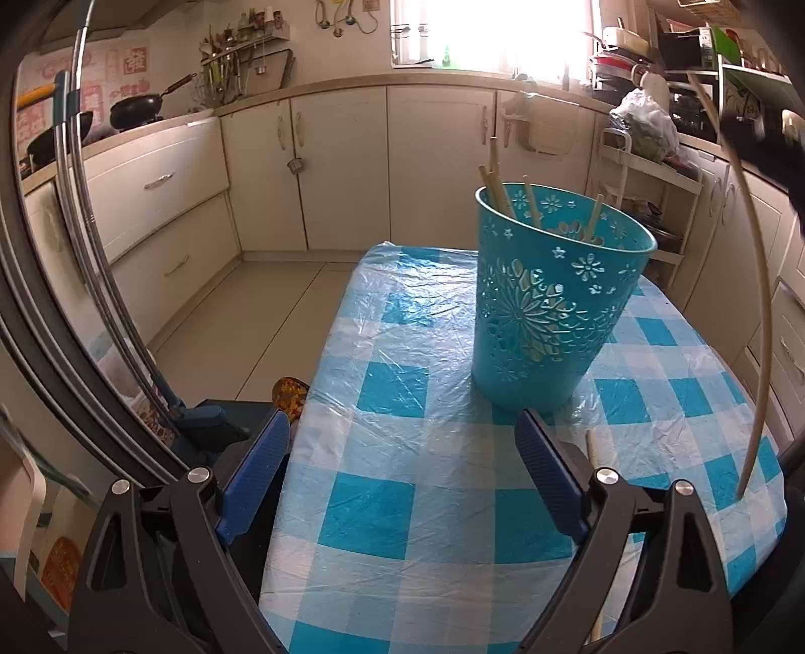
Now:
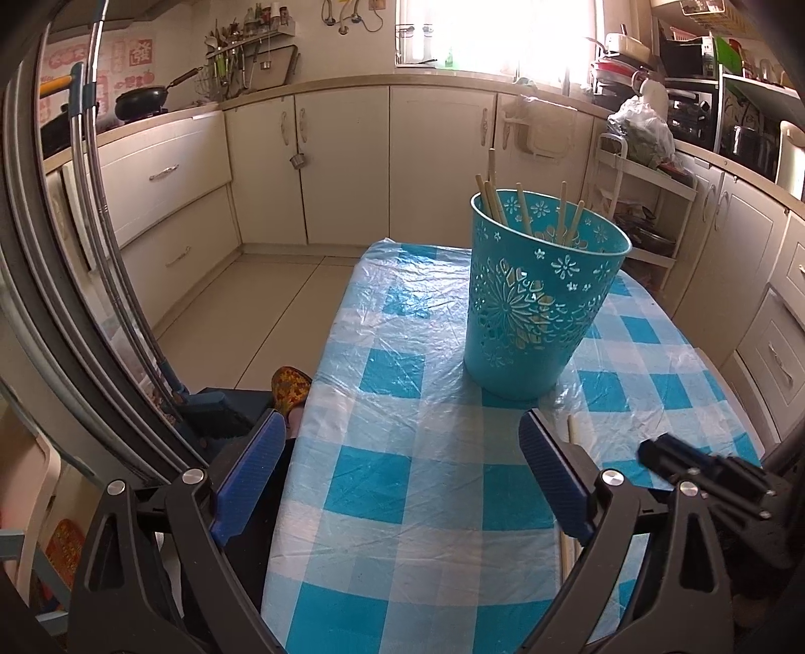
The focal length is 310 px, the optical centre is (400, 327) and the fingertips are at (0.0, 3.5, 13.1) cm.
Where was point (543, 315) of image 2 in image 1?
[562, 323]
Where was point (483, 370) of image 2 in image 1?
[494, 384]
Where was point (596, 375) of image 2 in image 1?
[614, 383]
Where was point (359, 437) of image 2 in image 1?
[357, 463]
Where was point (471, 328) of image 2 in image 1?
[479, 338]
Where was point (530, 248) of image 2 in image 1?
[547, 245]
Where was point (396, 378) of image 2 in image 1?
[397, 395]
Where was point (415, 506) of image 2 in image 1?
[420, 540]
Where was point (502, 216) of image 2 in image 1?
[510, 211]
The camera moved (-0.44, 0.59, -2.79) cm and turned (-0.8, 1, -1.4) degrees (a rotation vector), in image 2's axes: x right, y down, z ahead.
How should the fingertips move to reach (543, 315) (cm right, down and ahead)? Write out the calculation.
In image 1: (562, 323)
Lens distortion: too large to triangulate
Estimated depth ≈ 19.5 cm
Right of the camera ≈ 9.8 cm
Down from the camera ≈ -0.8 cm
Offset = (right, down, depth) − fingertips = (9.8, -0.8, 19.5) − (0.0, 3.5, 13.1) = (9.8, -4.3, 6.4) cm
If I closed now, would that point be between the fingertips? no
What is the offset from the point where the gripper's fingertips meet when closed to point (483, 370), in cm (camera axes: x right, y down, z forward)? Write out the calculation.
In image 1: (494, 384)
Lens distortion: too large to triangulate
Estimated depth ≈ 26.5 cm
Right of the camera ≈ 7.4 cm
Down from the camera ≈ 3.8 cm
Offset = (right, down, depth) − fingertips = (7.4, 3.8, 26.5) − (0.0, 3.5, 13.1) = (7.4, 0.3, 13.4) cm
If I closed now, would that point be between the fingertips? no
